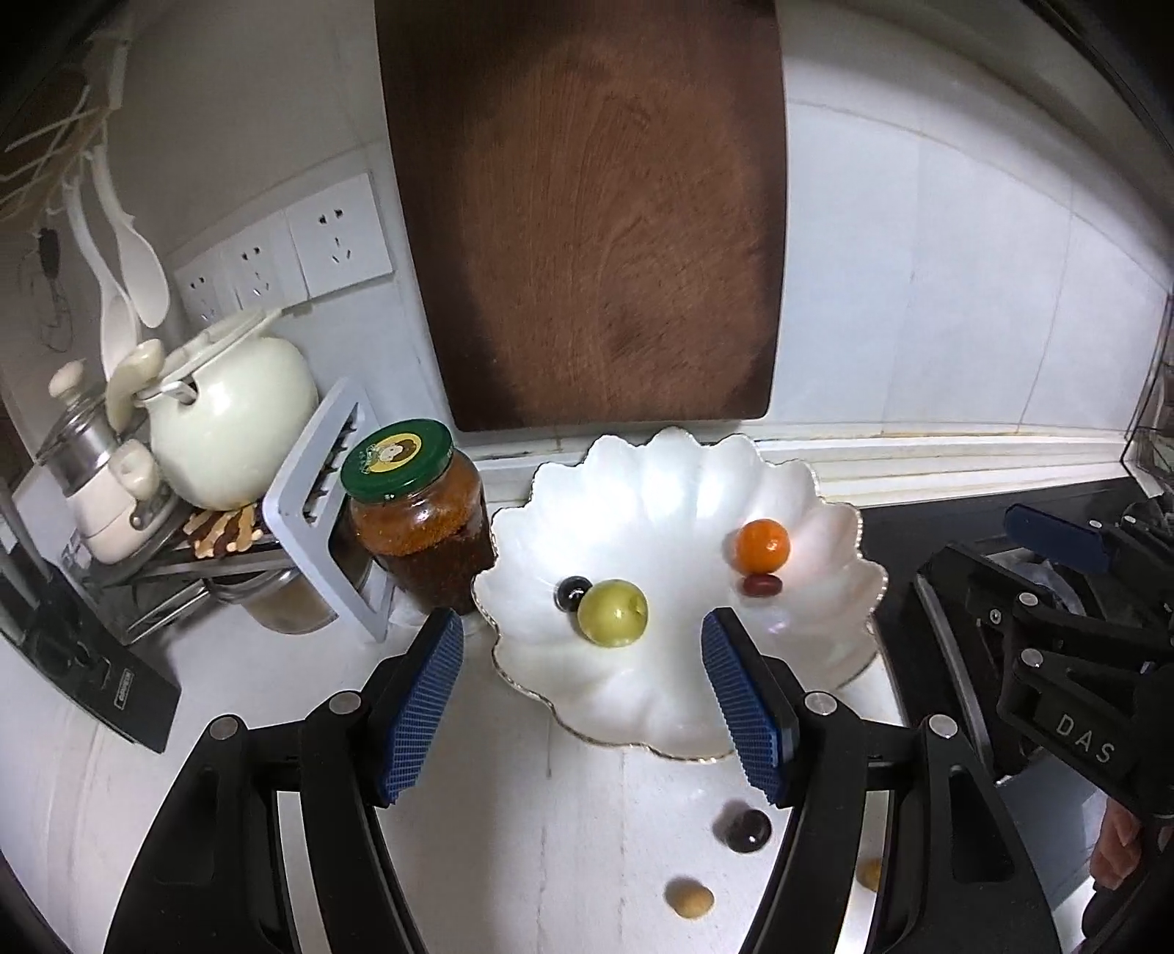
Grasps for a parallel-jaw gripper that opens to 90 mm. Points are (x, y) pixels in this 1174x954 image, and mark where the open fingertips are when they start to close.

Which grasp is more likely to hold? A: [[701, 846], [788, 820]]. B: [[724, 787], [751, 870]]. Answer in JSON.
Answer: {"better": "A", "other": "blocked"}

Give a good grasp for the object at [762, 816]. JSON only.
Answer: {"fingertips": [[723, 860], [770, 807]]}

